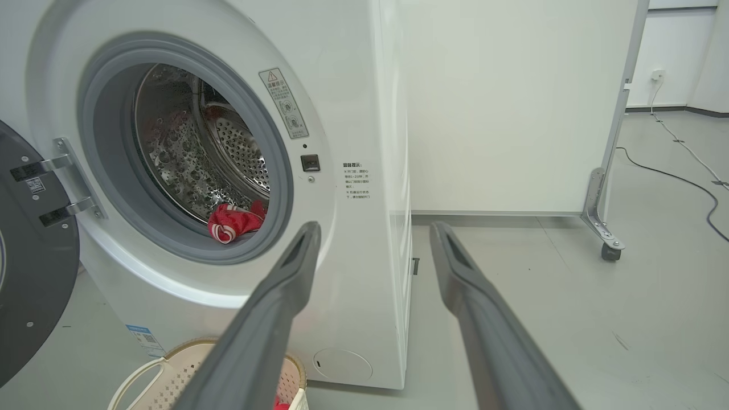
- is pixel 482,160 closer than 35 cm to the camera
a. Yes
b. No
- b
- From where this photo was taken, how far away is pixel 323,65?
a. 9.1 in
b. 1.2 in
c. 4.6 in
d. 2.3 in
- a
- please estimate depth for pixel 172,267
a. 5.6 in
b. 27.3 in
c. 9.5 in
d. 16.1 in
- d
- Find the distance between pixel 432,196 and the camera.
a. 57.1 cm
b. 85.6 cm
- b
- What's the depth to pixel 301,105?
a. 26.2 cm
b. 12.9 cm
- a
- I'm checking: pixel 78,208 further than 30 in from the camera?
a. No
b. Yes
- a
